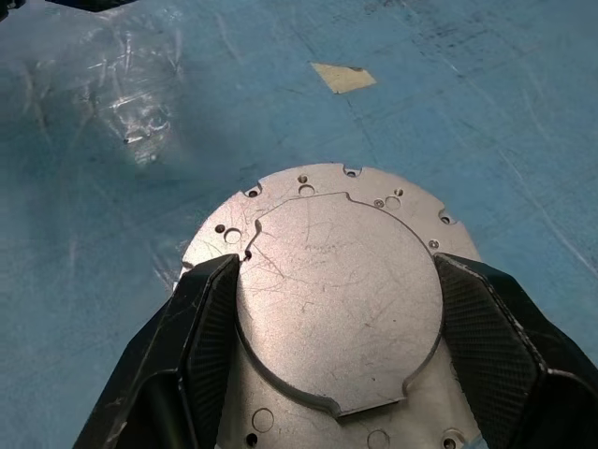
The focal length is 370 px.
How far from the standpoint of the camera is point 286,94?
0.193 m

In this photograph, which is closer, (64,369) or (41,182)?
(64,369)

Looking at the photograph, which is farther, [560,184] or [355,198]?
[560,184]

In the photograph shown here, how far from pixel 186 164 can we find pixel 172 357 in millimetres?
125

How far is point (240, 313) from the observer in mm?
91

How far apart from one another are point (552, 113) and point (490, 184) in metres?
0.061

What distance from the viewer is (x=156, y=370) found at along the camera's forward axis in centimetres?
5.9

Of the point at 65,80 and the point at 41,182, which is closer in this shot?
the point at 41,182

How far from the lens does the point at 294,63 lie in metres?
0.205

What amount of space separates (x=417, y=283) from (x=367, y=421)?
0.114 ft

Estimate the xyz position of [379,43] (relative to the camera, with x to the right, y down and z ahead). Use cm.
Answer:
(4.7, -10.5, 21.4)

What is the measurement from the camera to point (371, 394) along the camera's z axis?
8.2 centimetres

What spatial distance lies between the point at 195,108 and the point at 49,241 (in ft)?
0.298

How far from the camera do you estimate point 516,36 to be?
21.7 centimetres

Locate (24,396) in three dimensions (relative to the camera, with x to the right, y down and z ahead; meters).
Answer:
(-0.094, 0.059, 0.126)

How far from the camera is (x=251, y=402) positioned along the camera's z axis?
0.084 m

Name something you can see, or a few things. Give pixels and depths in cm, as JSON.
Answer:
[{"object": "lid", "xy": [339, 301], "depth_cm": 9.2}]

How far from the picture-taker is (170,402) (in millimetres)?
60
